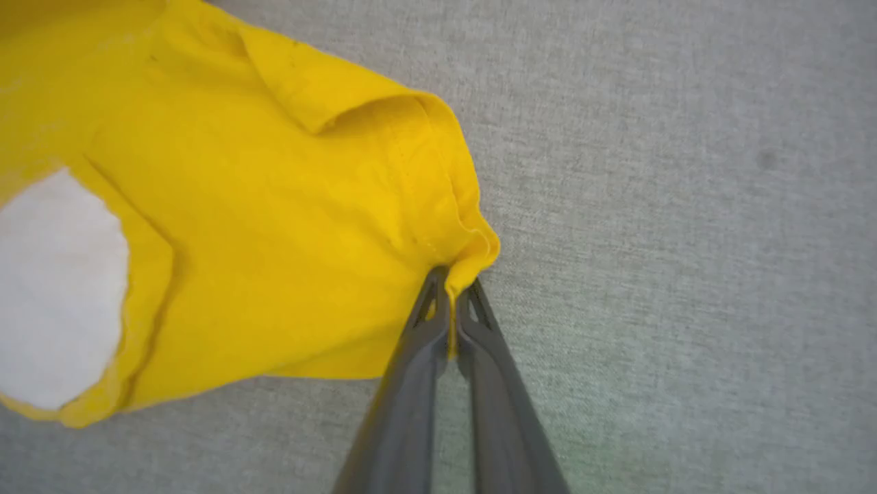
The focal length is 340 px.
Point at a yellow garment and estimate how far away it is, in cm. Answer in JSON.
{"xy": [278, 169], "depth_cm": 10.7}
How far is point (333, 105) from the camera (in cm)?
10.1
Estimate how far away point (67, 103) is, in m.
0.11
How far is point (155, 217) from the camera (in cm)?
10.7
